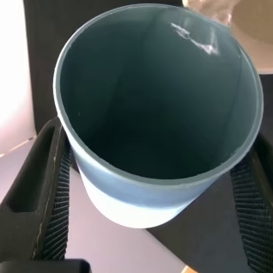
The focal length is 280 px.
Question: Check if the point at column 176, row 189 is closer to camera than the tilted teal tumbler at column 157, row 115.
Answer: yes

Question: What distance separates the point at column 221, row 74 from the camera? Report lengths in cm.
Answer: In this image, the depth of the point at column 221, row 74 is roughly 11.3 cm.

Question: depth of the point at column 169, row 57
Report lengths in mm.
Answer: The distance between the lens and the point at column 169, row 57 is 123 mm.

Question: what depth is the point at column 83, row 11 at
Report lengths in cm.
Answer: The point at column 83, row 11 is at a depth of 32.9 cm.

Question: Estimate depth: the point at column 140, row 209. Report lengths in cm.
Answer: The point at column 140, row 209 is at a depth of 10.3 cm.

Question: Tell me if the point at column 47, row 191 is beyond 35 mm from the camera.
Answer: yes

